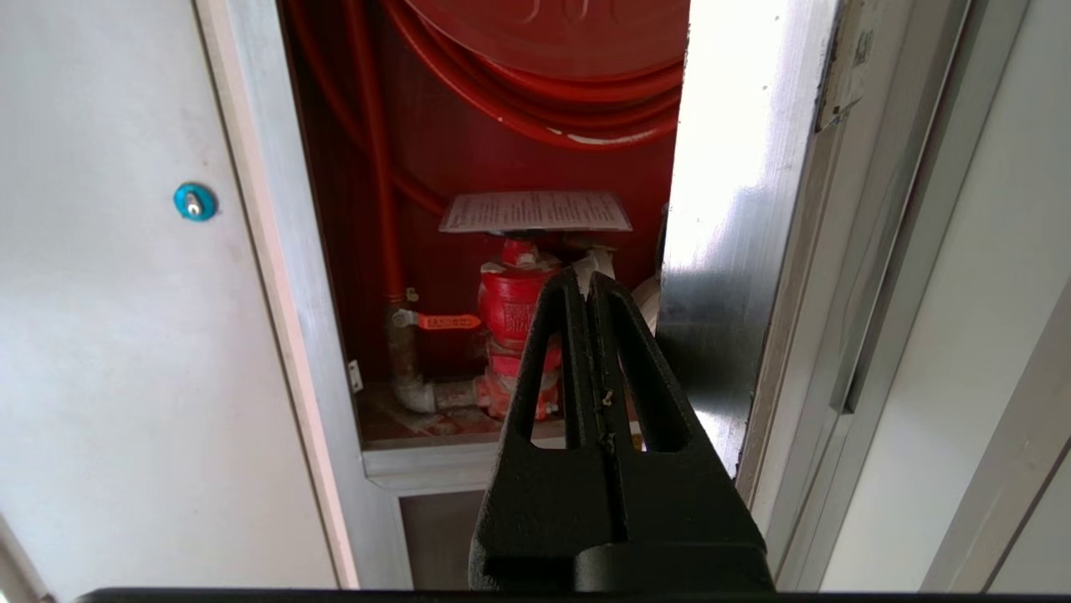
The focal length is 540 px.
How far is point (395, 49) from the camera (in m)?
0.594
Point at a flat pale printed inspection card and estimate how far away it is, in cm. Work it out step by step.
Pixel: (536, 210)
Opposite edges: (445, 215), (624, 210)
Size in the image = √((624 - 445)² + (215 - 210)²) = 179 px
True size ≈ 19.7 cm
Depth = focal length × true size / size in the image = 540 × 19.7 / 179 = 59.4 cm
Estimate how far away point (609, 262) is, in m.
0.632
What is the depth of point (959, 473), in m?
0.570
